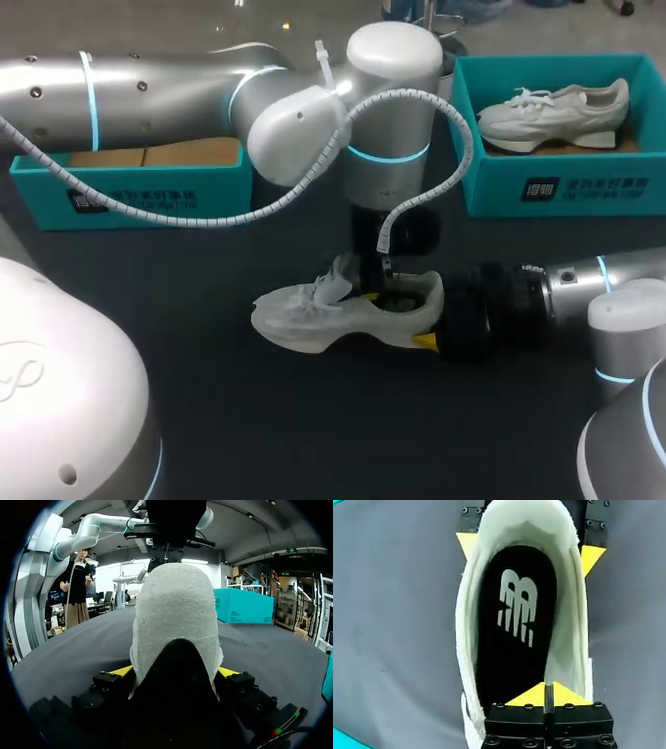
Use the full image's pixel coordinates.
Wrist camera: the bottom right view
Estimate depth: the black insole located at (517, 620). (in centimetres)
15.7 centimetres

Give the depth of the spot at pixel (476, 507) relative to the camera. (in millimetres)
147 millimetres

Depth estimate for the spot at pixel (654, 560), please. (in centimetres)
16.8 centimetres

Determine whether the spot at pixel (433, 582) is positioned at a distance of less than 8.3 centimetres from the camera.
no

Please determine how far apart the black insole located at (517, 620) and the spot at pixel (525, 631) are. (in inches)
0.4 inches

